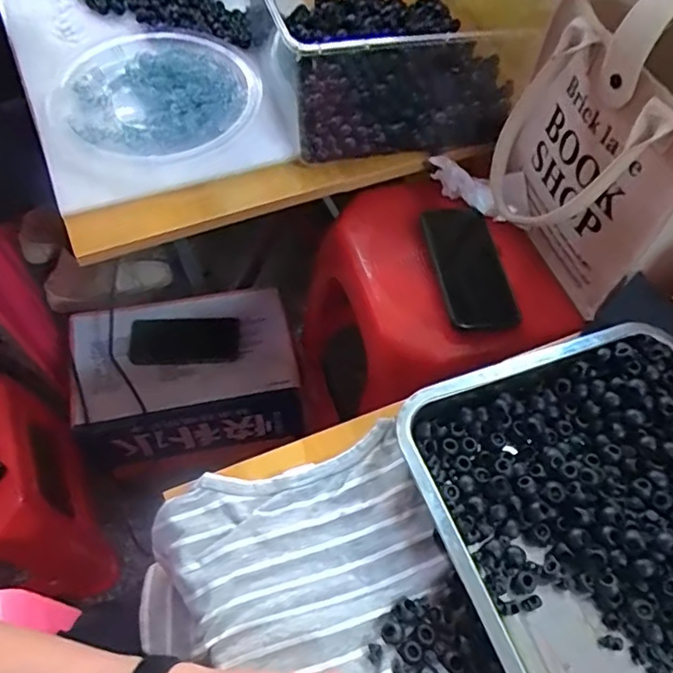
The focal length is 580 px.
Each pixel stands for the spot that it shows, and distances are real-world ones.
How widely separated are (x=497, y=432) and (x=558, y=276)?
27.0cm

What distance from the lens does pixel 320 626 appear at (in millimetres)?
368

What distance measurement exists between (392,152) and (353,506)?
415 millimetres

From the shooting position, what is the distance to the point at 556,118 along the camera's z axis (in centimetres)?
59.4

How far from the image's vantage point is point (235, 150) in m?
0.674

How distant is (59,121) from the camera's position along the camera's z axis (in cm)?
68.9

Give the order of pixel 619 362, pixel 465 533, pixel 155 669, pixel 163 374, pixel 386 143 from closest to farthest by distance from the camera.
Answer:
pixel 155 669, pixel 465 533, pixel 619 362, pixel 386 143, pixel 163 374

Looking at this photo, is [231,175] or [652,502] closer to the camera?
[652,502]

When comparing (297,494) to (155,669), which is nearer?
(155,669)

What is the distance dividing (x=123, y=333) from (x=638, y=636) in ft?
2.511

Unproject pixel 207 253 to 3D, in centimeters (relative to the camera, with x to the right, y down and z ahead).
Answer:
(-24.9, -15.4, 114.2)

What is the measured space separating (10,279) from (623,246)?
2.656ft

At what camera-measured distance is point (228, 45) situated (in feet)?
2.469

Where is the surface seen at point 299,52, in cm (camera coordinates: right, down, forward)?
(-3.1, -24.0, 52.8)

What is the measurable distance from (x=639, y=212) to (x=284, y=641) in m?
0.465

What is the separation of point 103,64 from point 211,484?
556mm

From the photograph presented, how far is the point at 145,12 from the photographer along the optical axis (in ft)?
2.551

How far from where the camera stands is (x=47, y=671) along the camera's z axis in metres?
0.333

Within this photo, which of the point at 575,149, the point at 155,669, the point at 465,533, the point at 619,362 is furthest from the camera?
the point at 575,149

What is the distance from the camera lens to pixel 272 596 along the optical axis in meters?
0.380

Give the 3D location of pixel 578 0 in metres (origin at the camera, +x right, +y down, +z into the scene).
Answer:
(0.216, -0.295, 0.550)

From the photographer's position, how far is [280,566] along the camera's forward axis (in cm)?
39.2

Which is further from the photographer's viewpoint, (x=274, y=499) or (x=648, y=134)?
(x=648, y=134)
